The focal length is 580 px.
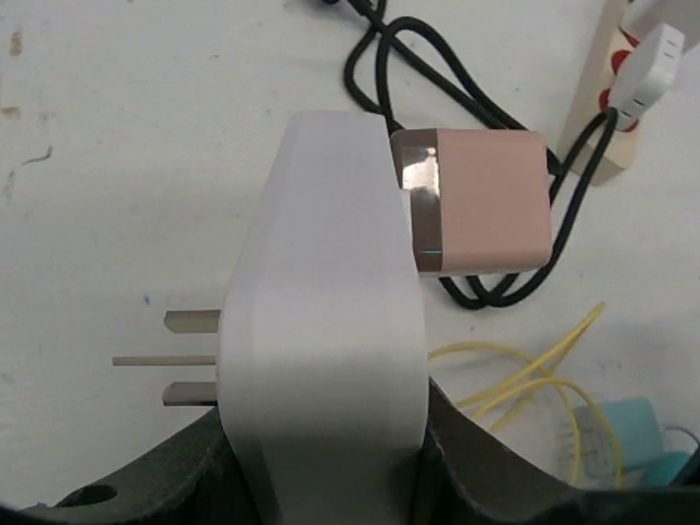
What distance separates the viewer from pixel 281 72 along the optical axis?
1.198 ft

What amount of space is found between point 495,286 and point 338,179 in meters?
0.26

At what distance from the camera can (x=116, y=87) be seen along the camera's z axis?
0.33 m

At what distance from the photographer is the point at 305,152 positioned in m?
0.14

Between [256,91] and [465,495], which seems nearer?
[465,495]

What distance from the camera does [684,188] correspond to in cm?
46.6

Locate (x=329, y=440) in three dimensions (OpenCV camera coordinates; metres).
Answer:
(-0.003, 0.027, 0.086)

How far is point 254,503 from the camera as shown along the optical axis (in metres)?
0.10

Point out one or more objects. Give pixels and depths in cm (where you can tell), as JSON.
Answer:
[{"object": "pink plug", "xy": [486, 198], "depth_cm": 15.9}, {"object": "coiled black cable", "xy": [461, 98]}, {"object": "power strip", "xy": [604, 43], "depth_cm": 45.8}, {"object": "white socket adapter", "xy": [329, 301], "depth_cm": 8.6}]

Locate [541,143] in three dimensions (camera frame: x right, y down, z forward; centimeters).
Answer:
(5.5, -3.4, 16.4)

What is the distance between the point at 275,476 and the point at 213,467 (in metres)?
0.01

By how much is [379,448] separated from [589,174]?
0.31 meters

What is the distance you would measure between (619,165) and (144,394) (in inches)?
13.46

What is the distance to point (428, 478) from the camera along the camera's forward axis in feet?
0.30

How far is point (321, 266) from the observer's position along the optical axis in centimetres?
9.3

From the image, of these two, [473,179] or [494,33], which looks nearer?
[473,179]

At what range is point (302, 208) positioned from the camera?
4.40 inches

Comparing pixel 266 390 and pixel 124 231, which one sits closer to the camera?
pixel 266 390
